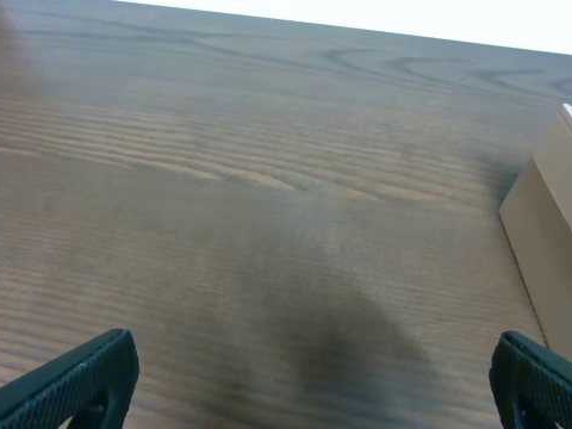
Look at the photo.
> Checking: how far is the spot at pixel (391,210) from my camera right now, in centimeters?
About 30.7 cm.
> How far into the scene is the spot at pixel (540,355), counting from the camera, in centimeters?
Maybe 7.6 cm.
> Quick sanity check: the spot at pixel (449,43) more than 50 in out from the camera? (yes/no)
No
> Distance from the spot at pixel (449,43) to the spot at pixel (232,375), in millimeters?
Straight line: 522 mm.
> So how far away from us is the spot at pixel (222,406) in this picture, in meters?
Close to 0.207 m.
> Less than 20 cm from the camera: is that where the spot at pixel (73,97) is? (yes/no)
No
